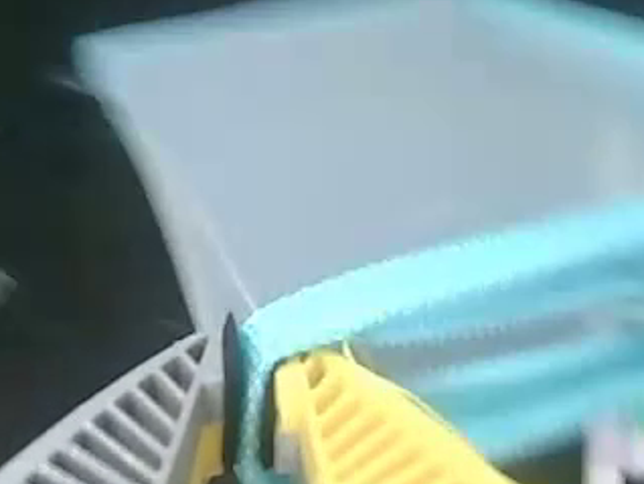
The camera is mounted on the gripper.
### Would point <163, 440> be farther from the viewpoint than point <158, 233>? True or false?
false

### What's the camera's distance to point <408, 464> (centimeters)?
10.4 centimeters from the camera.

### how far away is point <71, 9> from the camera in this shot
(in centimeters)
Close to 32.4 centimeters.

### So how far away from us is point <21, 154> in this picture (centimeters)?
The camera is 30.7 centimeters from point <21, 154>.

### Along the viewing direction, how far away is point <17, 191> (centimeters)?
Looks like 30.3 centimeters.

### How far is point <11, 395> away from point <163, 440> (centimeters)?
About 19.4 centimeters apart.

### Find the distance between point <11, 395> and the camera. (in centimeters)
Depth: 28.5 centimeters.

